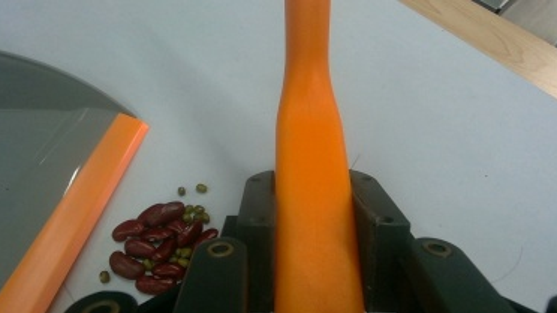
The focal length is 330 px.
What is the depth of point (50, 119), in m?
0.178
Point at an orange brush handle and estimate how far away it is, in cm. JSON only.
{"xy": [318, 307], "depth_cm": 7.6}
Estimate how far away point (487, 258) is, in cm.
16.2
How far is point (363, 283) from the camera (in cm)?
8.1
